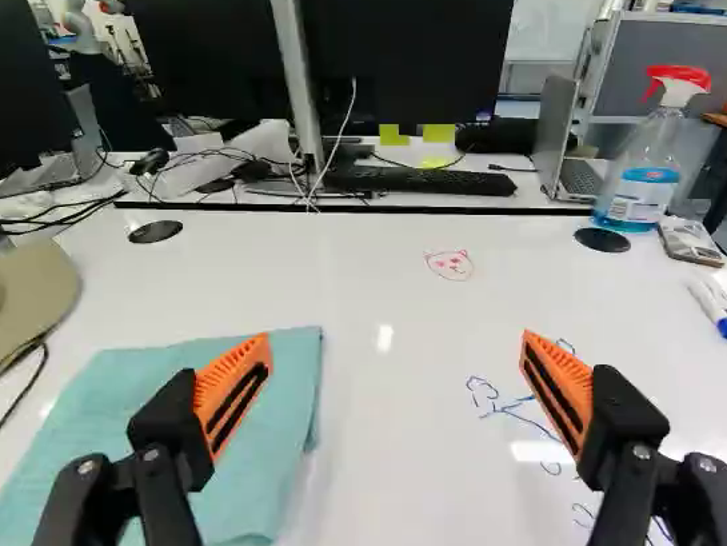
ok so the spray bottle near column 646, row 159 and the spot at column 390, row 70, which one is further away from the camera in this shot spot at column 390, row 70
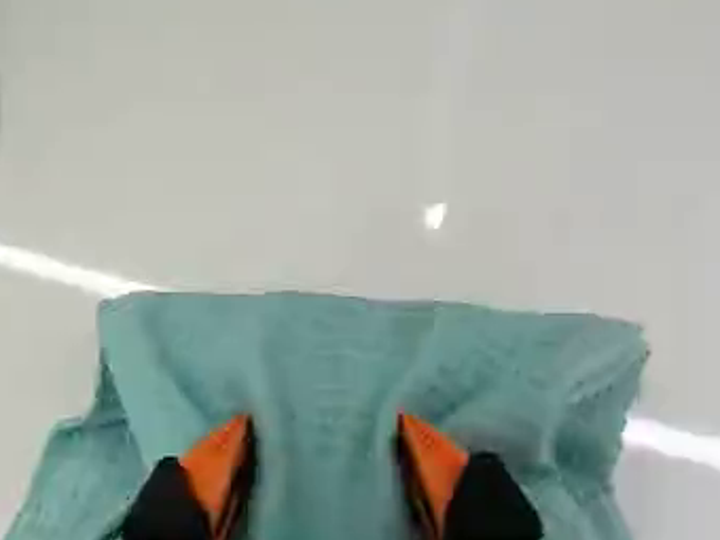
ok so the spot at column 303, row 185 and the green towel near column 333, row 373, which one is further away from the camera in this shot spot at column 303, row 185
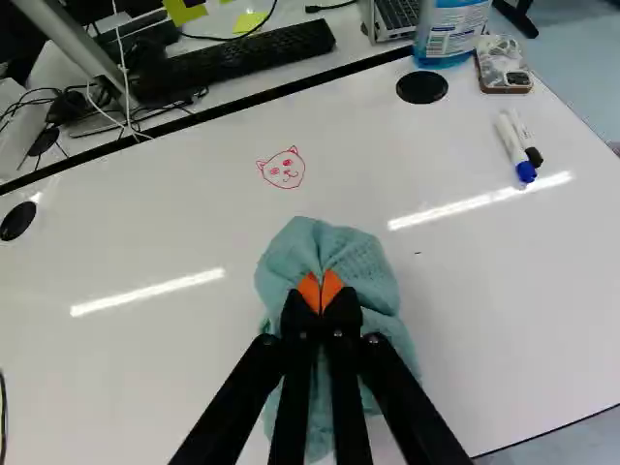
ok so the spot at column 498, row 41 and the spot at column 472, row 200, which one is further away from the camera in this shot spot at column 498, row 41
